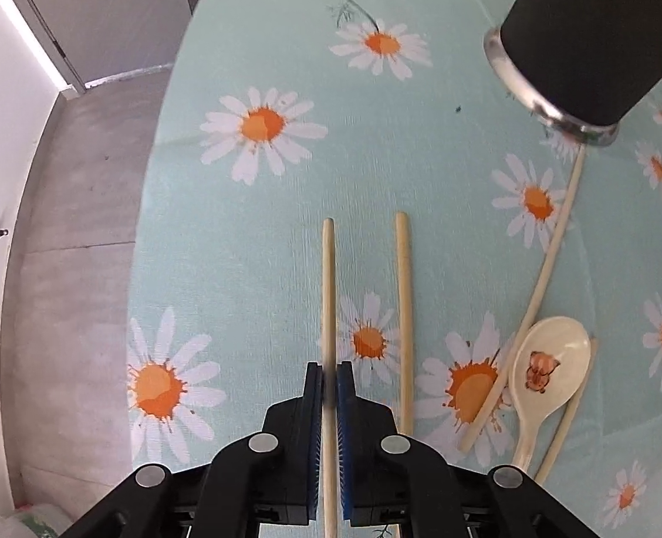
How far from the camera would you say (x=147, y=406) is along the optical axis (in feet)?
0.433

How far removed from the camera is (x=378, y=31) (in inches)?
7.83

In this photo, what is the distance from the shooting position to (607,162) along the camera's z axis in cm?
18.5

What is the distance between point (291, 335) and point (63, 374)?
1219mm

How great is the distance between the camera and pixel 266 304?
0.147 metres

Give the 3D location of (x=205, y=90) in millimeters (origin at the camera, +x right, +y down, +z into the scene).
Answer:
(-70, -101, 177)

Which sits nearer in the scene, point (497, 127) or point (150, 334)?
point (150, 334)

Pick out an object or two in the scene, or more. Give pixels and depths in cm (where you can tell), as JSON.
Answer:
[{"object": "chopstick", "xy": [328, 290], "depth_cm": 14.6}, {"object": "spoon", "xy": [547, 378], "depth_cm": 14.2}, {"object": "light strip", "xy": [14, 17]}]

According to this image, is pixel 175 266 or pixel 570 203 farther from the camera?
pixel 570 203

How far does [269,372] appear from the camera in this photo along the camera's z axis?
0.458 ft

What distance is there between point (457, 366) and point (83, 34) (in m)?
1.624

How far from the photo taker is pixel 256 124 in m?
0.172

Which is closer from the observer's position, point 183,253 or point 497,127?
point 183,253

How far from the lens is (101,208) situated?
3.588ft

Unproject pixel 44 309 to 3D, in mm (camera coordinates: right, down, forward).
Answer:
(-1012, 131, 980)

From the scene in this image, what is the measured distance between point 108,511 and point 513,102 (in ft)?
0.855

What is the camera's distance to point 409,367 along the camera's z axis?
0.142 m

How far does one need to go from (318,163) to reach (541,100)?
0.150m
